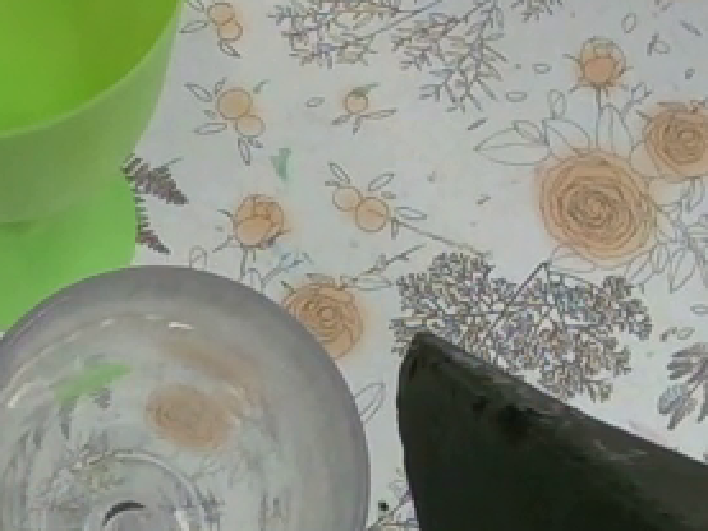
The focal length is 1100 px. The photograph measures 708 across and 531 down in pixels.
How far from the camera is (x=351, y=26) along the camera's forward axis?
1.338ft

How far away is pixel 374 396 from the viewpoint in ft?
1.21

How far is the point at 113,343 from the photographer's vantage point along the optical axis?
0.476ft

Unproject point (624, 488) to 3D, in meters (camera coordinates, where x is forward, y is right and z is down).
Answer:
(0.098, 0.021, 0.018)

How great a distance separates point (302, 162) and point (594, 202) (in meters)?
0.10

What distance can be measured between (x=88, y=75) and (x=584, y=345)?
19.4 centimetres

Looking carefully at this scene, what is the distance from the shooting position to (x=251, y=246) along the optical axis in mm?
374

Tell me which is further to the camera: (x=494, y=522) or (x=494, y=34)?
(x=494, y=34)

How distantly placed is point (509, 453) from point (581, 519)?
0.01 metres

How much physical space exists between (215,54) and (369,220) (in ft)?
0.26

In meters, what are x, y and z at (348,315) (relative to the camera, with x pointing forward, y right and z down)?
(0.374, -0.004, 0.016)

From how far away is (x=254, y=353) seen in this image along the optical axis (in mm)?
149

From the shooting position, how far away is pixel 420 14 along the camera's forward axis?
415 mm

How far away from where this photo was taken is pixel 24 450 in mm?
139

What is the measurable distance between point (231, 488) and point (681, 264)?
28.9cm

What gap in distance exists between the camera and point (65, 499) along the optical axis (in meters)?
0.14

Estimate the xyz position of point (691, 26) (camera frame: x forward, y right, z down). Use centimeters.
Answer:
(43.7, 11.9, -8.8)

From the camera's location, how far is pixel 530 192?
1.321ft
